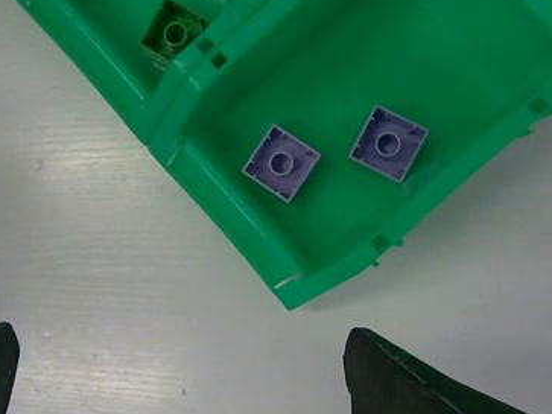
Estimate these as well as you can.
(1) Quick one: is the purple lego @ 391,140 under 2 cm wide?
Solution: no
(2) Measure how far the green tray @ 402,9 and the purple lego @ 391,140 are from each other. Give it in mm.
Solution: roughly 72 mm
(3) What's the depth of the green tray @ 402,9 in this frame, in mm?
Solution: roughly 324 mm
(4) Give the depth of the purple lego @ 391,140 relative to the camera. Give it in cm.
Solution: roughly 32.3 cm
